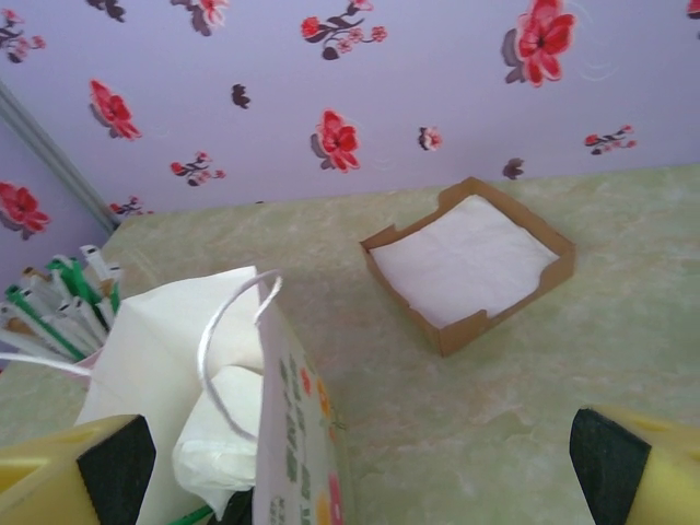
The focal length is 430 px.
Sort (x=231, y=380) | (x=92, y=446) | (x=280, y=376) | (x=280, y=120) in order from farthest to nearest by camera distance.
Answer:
(x=280, y=120), (x=231, y=380), (x=280, y=376), (x=92, y=446)

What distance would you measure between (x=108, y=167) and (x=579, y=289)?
90.4cm

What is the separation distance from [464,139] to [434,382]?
38.9 centimetres

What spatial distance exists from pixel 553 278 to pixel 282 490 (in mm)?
423

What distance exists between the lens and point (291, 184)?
820 millimetres

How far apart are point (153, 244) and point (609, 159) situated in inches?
33.22

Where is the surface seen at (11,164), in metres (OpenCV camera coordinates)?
(-0.659, -0.190, 0.813)

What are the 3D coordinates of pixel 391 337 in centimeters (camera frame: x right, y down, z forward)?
(5.0, 9.8, 56.2)

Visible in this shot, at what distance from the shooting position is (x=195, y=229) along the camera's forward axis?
0.868 meters

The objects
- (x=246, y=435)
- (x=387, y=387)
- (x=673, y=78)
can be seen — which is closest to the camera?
(x=246, y=435)

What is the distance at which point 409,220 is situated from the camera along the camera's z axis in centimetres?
71.0

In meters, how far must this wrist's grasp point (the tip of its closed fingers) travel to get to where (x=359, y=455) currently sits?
0.414

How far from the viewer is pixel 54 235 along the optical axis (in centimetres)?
88.7

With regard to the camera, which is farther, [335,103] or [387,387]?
[335,103]

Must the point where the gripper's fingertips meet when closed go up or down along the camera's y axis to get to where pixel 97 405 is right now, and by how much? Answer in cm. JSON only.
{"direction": "down", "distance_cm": 5.9}

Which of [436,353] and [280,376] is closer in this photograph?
[280,376]

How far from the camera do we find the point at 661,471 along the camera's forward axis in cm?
6.7

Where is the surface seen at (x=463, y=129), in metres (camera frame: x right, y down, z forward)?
(0.172, -0.209, 0.665)

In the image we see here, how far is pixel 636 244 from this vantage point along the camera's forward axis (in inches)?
21.94

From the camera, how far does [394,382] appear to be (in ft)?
1.695

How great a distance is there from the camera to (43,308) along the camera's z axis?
1.553 feet

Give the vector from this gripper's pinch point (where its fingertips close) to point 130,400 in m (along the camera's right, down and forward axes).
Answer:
(-0.166, 0.065, 0.219)

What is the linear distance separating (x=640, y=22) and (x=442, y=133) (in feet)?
0.916

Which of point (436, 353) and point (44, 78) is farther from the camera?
point (44, 78)

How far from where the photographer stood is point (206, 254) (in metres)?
0.801

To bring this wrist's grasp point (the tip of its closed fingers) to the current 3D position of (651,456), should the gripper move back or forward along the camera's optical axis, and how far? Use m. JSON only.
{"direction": "back", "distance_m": 0.023}
